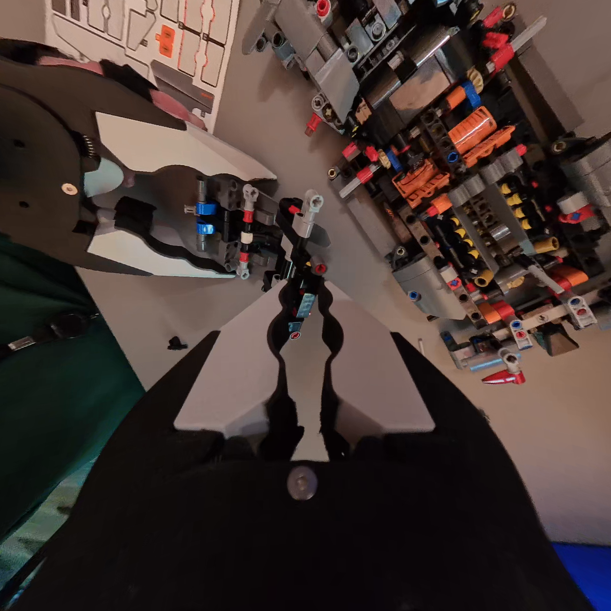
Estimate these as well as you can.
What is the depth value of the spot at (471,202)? 6 inches or so.
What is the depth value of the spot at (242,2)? 6 inches or so.
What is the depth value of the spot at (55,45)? 8 inches or so.
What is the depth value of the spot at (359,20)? 5 inches or so.
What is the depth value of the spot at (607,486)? 9 inches or so.
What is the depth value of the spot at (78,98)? 5 inches or so.
